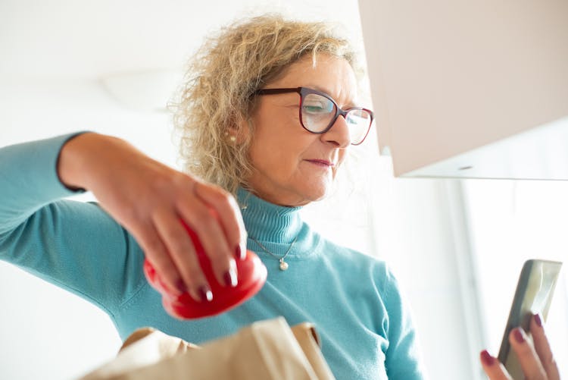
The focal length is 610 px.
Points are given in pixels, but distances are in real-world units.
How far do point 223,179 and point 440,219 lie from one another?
49.6 inches

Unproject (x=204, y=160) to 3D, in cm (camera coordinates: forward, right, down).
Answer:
(113, -15, -5)

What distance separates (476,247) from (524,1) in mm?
1635

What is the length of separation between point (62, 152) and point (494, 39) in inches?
13.9

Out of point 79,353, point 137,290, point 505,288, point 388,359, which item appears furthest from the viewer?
point 79,353

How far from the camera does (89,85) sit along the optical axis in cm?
218

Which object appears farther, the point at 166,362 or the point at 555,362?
the point at 555,362

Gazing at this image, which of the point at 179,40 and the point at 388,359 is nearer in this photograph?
the point at 388,359

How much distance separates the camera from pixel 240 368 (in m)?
0.38

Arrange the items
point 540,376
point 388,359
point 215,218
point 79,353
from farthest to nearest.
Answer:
point 79,353 > point 388,359 > point 540,376 > point 215,218

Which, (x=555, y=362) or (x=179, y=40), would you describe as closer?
(x=555, y=362)

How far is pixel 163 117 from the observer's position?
2352 mm

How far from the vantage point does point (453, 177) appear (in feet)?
2.15

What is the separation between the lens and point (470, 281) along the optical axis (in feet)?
6.68

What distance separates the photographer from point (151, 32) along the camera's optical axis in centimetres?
191

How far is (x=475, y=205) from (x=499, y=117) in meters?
1.59

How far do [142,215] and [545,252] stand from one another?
5.13 feet

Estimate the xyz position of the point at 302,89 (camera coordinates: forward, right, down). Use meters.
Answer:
(0.98, 0.03, -0.16)

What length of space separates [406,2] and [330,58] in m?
0.47

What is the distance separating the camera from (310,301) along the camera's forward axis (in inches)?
39.1

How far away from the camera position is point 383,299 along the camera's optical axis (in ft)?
3.44

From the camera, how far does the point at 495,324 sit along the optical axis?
1.95 meters

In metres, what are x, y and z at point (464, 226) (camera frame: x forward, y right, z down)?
(2.07, 0.61, 0.12)
